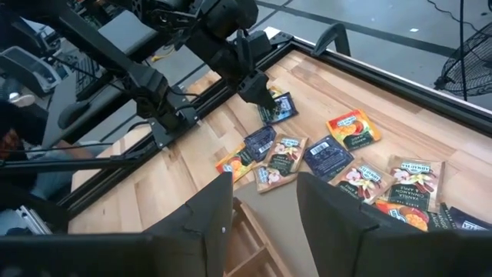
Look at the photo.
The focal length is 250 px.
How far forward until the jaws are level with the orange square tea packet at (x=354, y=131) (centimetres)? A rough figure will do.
30
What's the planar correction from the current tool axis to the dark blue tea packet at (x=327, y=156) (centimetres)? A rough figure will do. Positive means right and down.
13, 11
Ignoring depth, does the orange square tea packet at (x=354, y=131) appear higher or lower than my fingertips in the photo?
higher
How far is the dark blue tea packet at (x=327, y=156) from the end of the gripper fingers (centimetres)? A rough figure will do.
33
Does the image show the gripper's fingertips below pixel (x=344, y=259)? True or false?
false
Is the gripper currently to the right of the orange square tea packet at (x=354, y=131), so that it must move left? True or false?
false
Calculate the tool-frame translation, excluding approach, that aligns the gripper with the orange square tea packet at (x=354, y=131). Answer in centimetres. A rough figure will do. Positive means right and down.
18, 8
